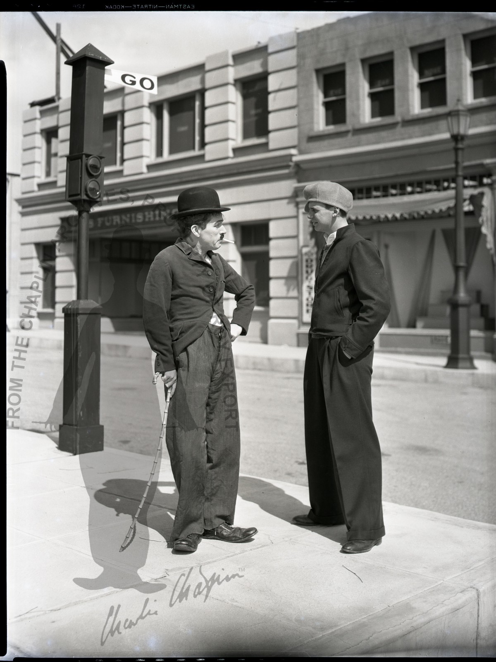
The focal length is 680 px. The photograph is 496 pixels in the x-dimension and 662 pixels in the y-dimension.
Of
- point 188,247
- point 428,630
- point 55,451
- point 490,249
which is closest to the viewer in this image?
point 428,630

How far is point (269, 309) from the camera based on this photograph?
1669 cm

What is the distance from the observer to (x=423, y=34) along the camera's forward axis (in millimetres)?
14867

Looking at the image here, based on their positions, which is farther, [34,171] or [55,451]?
[55,451]

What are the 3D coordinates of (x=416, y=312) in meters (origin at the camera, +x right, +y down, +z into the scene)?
(3.98, -0.44, 16.12)

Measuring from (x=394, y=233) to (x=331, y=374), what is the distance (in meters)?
13.3

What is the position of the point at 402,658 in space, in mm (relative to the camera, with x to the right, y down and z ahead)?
(541, 1145, 2389)

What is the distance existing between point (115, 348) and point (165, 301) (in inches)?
197

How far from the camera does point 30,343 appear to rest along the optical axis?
5898 mm

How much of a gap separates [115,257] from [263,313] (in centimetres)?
1246

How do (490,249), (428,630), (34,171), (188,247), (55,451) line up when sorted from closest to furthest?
(428,630)
(188,247)
(34,171)
(55,451)
(490,249)

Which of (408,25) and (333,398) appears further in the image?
(408,25)

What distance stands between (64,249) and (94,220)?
1.56 feet

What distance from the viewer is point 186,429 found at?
3424 millimetres

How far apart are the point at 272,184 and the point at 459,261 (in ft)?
16.8

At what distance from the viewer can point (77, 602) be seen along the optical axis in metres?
2.66

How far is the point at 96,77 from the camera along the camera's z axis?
4.69 meters

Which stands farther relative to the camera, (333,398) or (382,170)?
(382,170)

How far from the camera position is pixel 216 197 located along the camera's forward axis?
341cm

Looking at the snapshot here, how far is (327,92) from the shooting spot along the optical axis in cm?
1645

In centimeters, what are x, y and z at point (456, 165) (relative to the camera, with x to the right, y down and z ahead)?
(391, -310, 1279)

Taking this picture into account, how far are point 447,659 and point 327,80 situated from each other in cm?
1579

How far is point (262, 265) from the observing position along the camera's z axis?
1631 centimetres
